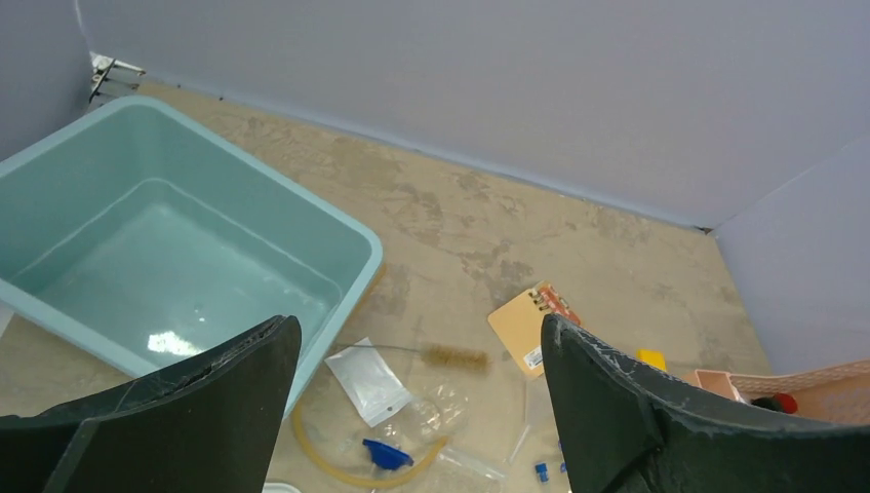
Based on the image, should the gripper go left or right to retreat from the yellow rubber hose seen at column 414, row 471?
Right
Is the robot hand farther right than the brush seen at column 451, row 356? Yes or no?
No
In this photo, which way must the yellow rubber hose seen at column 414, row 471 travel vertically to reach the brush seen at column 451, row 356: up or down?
Up
